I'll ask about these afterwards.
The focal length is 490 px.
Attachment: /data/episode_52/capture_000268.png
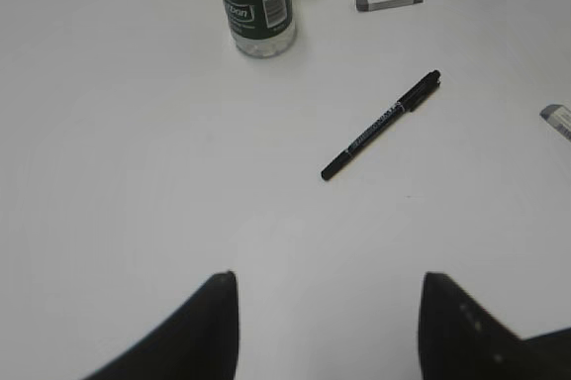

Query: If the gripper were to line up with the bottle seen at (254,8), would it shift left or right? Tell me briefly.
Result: Hmm, left.
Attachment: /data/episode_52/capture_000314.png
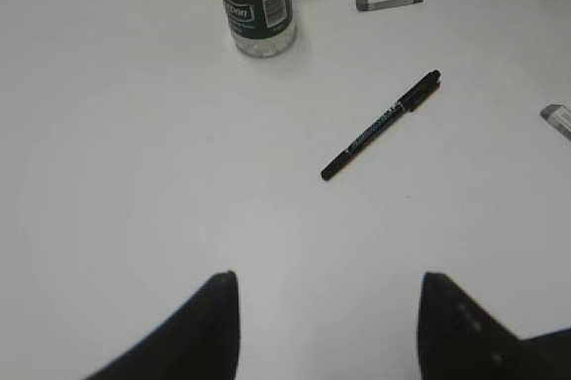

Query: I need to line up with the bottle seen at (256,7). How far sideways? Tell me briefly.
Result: My estimate is 5.2 centimetres left.
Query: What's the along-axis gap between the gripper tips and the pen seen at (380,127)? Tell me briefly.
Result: Something like 27.9 centimetres.
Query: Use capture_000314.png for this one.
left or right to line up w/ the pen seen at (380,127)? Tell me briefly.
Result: Right, as far as I can tell.
